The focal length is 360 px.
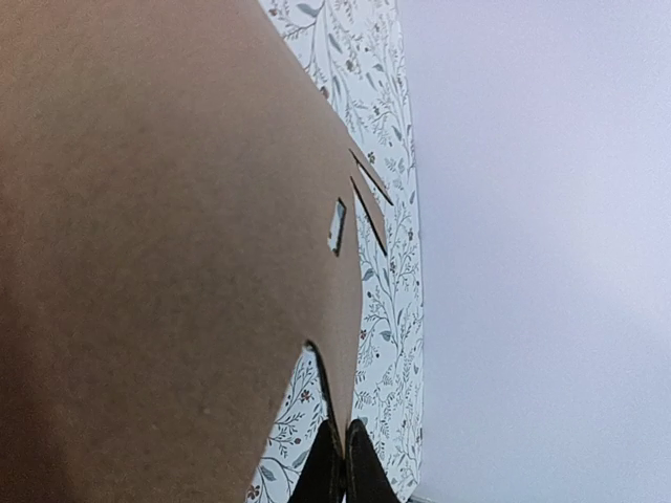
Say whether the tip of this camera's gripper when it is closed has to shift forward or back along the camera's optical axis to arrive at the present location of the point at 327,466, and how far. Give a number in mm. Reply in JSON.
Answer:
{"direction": "back", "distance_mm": 38}

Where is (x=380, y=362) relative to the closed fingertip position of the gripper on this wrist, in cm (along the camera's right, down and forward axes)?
(5.4, 9.3, 35.4)

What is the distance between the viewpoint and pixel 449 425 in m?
0.56

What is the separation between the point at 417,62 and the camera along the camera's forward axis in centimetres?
51.4

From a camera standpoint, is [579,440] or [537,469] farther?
[537,469]

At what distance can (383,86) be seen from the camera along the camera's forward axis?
18.09 inches

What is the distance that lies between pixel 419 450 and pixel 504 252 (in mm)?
393

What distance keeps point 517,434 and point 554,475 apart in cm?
11.4

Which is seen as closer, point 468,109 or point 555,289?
point 555,289

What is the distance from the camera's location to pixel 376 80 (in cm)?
44.6

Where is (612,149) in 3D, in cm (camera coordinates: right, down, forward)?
(37.2, -13.6, 37.1)

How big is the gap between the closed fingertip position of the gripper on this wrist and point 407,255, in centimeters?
43.3

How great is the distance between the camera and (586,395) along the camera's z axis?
0.42 m

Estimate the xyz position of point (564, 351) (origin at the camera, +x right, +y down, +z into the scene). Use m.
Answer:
(0.334, 0.149, 0.439)

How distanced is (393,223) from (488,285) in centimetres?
17.5

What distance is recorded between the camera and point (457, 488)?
0.56 m

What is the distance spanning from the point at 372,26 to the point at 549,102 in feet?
0.90

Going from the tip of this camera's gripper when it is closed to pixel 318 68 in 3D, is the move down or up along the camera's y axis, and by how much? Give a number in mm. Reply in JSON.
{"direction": "up", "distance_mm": 242}

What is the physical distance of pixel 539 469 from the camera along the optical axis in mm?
464

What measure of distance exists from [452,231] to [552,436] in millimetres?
379

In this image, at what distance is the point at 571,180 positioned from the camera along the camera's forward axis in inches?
16.23

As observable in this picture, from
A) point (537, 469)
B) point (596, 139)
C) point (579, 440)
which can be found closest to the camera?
point (596, 139)

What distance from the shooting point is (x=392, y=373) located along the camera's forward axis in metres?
0.48

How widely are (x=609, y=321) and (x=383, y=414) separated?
0.35 meters

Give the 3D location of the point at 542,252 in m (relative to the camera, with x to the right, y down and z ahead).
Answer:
(0.289, 0.003, 0.449)

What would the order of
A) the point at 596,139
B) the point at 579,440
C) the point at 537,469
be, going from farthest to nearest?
the point at 537,469 → the point at 579,440 → the point at 596,139
